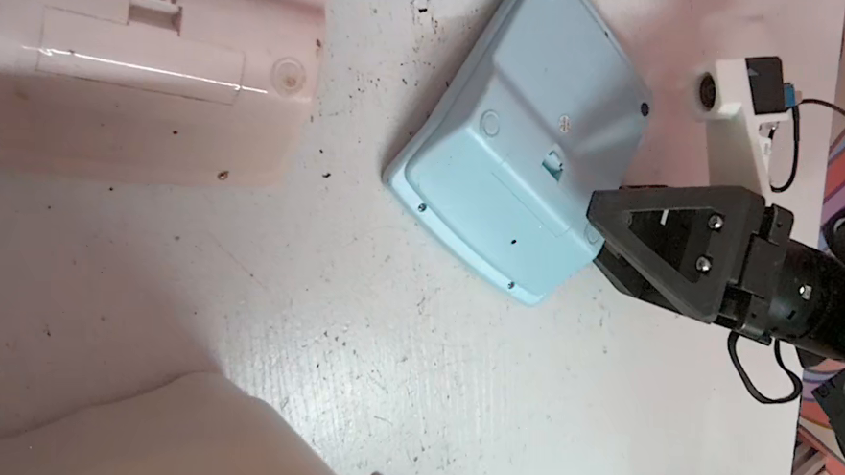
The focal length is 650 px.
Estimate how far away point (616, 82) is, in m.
0.371
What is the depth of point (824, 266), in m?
0.362
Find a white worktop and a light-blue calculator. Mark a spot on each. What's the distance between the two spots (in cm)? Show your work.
White worktop: at (386, 384), depth ~ 32.9 cm
Light-blue calculator: at (523, 134), depth ~ 32.4 cm
Gap in the image plane ~ 13.8 cm
Depth gap = 32.9 - 32.4 = 0.5 cm
Distance = sqrt(gap in the image plane**2 + depth gap**2) = sqrt(13.8**2 + 0.5**2) = 13.8 cm
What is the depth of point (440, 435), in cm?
35.8
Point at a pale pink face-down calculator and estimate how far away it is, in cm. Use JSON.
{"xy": [87, 33], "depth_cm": 18.8}
